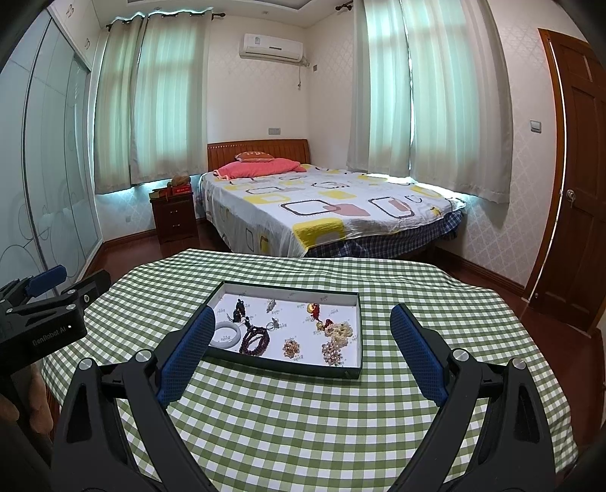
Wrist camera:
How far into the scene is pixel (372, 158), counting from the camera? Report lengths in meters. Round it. approx. 2.0 m
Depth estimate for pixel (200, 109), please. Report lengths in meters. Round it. approx. 2.1 m
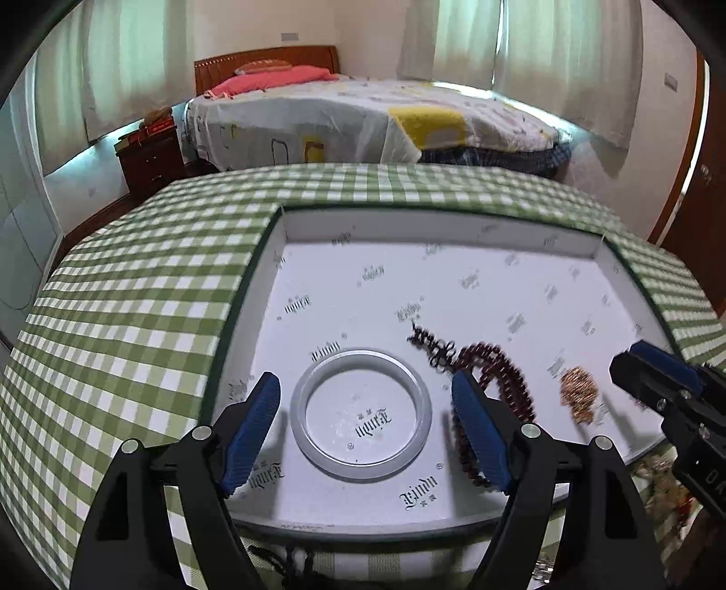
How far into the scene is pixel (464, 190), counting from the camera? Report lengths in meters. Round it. approx. 0.3 m
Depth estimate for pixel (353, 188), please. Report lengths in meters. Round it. approx. 0.3 m
